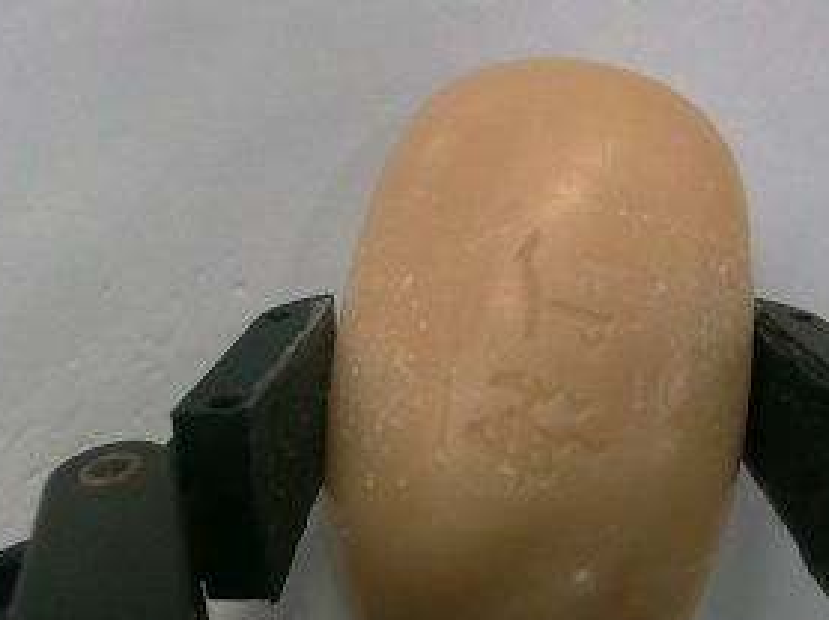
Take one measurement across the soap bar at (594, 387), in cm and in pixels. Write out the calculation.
Physical span ≈ 5.5 cm
Opposite edges: (335, 357), (743, 405)
Span in the image = √((743 − 335)² + (405 − 357)²) = 411 px
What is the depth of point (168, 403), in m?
0.108
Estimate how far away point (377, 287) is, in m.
0.085
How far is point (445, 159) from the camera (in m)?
0.086
